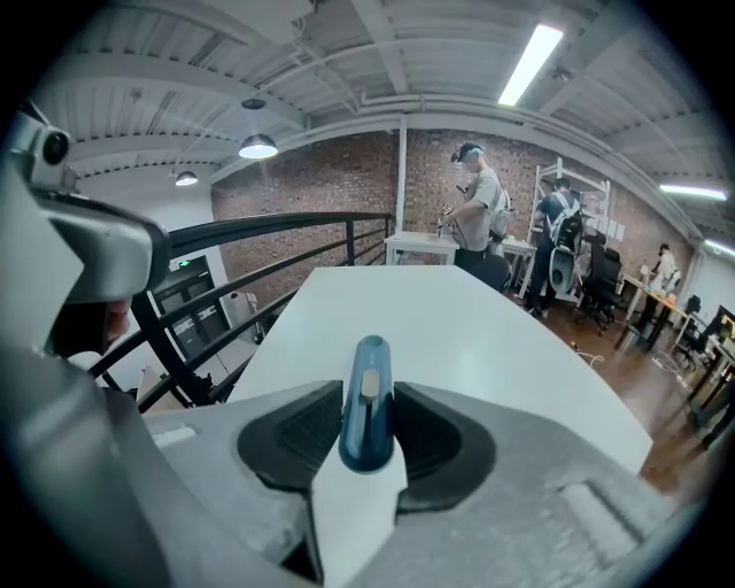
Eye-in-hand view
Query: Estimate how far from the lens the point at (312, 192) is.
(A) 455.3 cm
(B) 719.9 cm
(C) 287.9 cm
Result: (C)
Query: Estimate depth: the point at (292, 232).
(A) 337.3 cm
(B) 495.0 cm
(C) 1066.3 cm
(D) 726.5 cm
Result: (A)
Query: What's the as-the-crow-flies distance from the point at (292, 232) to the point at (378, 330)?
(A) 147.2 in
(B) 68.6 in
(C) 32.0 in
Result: (A)
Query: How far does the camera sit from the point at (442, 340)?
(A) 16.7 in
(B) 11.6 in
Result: (B)
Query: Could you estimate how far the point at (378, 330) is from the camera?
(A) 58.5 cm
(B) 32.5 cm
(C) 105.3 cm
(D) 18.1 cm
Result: (B)
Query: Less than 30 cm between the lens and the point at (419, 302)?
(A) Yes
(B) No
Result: (B)
